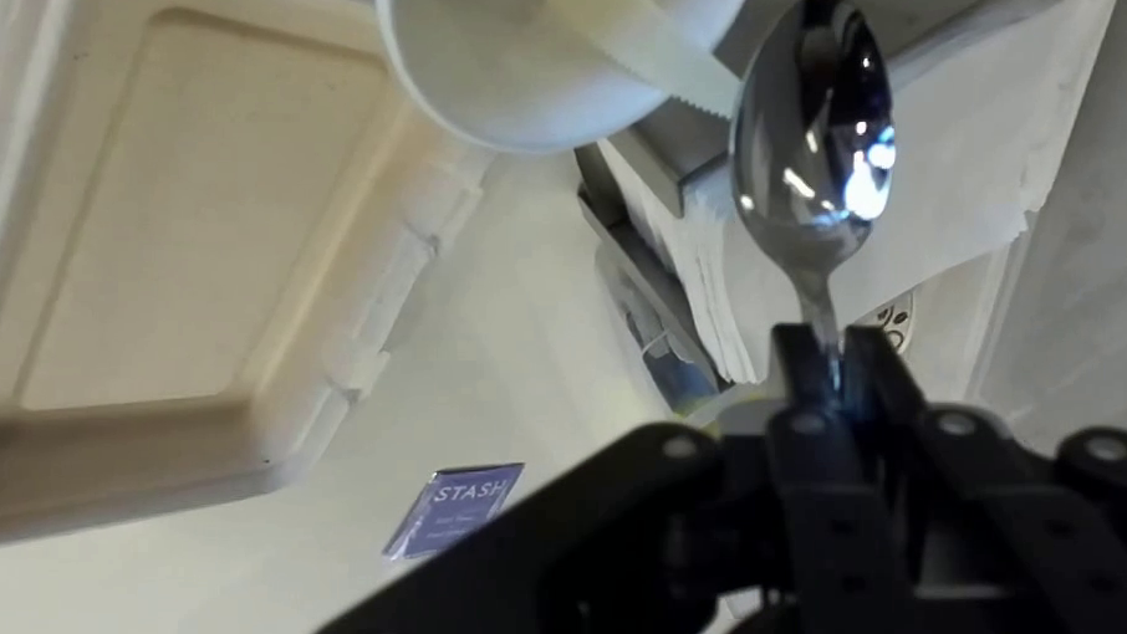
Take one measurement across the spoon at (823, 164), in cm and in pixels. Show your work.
Actual span ≈ 3.3 cm
Edges: (728, 158), (892, 169)
Span in the image = √((892 - 728)² + (169 - 158)²) = 164 px
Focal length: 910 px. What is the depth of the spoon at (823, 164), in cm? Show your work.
Depth = focal length · actual span / span in the image = 910 · 3.3 / 164 = 18.3 cm
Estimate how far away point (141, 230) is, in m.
0.30
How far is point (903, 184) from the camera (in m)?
0.30
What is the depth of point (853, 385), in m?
0.15
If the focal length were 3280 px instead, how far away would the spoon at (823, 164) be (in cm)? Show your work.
Depth = focal length · actual span / span in the image = 3280 · 3.3 / 164 = 66.0 cm
